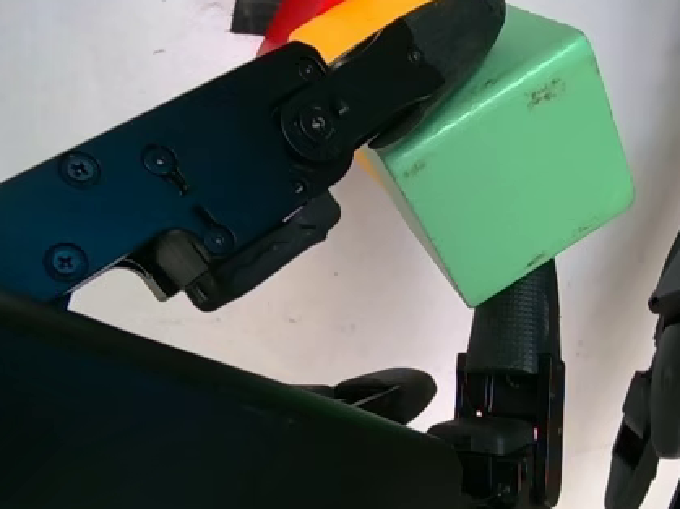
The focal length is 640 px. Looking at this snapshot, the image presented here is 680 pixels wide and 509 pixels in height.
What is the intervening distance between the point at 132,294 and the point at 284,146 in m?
0.241

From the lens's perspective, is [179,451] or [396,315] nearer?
[179,451]

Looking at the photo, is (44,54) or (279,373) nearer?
(44,54)

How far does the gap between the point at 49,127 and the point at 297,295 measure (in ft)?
0.446

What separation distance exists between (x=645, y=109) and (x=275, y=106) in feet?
1.044

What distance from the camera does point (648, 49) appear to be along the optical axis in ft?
1.071

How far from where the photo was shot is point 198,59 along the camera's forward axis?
26.8 cm

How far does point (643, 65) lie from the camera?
0.331 m

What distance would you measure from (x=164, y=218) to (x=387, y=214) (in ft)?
0.826

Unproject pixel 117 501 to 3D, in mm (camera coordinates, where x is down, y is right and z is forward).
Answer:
(22, -20, 57)

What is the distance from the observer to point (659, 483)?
53.5cm

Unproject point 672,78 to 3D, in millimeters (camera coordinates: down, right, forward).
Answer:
(-98, 183, 340)

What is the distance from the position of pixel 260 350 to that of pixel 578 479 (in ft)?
1.006

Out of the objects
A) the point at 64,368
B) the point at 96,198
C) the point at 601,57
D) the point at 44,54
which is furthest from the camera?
the point at 601,57

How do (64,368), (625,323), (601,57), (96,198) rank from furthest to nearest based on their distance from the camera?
1. (625,323)
2. (601,57)
3. (96,198)
4. (64,368)

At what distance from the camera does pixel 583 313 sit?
40.6cm

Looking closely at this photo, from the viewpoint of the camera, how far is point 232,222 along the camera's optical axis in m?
0.084

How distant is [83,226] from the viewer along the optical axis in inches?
2.96

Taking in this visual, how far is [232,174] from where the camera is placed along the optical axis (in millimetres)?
85

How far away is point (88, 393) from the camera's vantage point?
5.7cm

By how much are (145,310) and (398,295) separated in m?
0.131

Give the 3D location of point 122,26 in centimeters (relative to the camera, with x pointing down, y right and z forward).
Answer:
(-8.6, -8.2, 25.6)

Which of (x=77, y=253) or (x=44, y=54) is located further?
(x=44, y=54)
